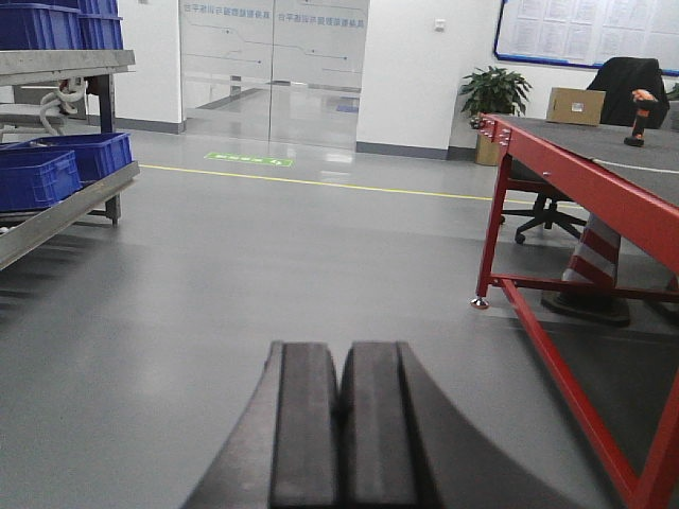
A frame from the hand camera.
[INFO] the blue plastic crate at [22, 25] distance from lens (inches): 68
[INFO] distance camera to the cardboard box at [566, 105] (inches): 93
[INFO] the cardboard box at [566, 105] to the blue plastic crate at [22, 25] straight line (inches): 85
